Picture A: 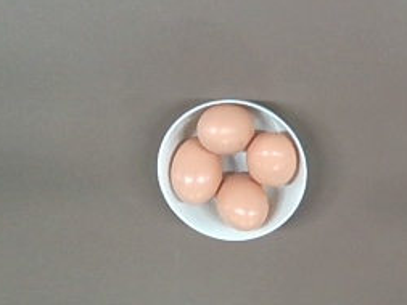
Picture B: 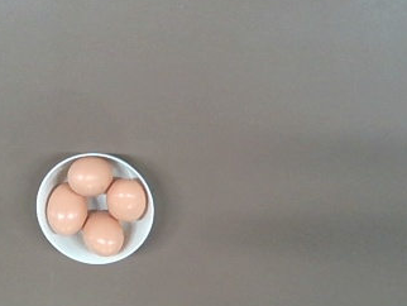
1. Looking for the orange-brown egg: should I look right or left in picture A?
right
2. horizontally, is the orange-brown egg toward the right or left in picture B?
left
